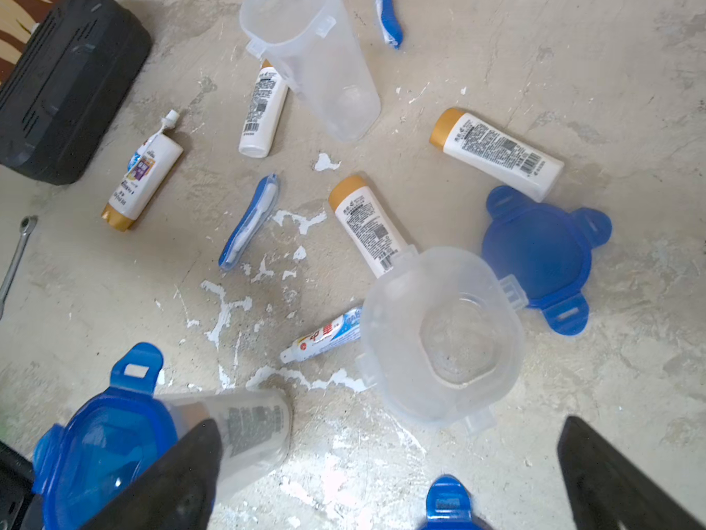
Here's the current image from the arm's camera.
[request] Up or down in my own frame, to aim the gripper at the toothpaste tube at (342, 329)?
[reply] down
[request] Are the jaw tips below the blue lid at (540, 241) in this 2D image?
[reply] yes
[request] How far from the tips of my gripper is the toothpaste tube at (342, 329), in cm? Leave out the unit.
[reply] 22.6
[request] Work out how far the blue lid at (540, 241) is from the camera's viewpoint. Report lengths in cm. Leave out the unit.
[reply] 29.9
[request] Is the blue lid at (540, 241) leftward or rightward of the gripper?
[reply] right
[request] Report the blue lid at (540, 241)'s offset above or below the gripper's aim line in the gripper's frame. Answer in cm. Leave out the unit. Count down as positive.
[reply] 4.8
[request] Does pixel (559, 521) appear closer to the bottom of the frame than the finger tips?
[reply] yes
